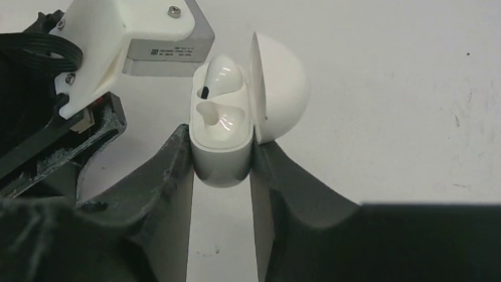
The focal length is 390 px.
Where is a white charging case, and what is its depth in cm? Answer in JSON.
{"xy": [267, 108], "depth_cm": 11.1}
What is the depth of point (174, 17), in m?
0.167
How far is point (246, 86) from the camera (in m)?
0.135
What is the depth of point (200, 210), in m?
0.278
